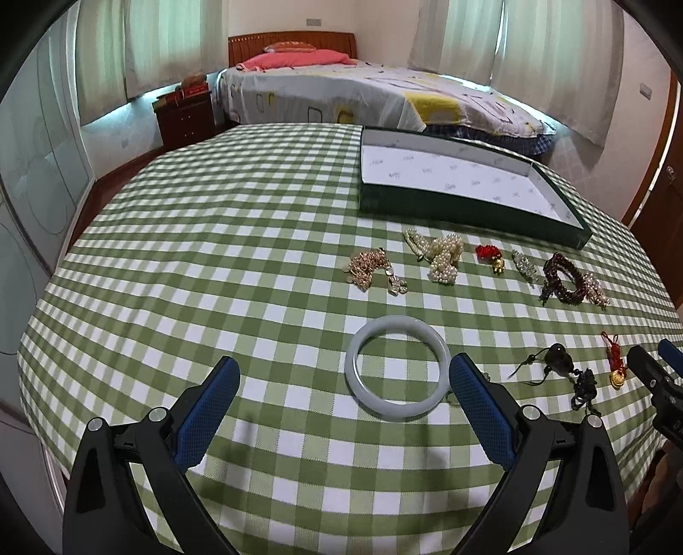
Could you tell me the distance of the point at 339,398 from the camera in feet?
0.479

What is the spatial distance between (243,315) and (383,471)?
139 mm

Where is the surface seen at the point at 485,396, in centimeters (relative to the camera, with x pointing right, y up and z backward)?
(4.9, -3.9, -7.7)

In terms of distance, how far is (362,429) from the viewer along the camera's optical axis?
13.4 centimetres

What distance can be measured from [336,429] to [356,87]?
803mm

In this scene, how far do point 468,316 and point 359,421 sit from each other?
0.376 ft

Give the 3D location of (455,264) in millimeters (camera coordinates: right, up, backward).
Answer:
(100, 19, -222)

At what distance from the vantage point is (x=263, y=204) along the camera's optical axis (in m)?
0.270

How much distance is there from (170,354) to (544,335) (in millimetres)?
300

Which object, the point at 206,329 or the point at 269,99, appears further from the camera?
the point at 269,99

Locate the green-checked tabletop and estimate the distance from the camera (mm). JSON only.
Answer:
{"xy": [214, 264], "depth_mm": 210}

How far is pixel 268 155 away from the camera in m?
0.358

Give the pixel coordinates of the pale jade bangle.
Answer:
[398,369]

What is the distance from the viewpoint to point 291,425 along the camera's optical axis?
0.134 m

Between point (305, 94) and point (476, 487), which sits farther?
point (305, 94)

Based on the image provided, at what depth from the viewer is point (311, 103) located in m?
0.775

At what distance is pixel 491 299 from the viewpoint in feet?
0.651

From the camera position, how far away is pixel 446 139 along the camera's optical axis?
14.47 inches

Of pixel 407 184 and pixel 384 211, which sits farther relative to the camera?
pixel 407 184
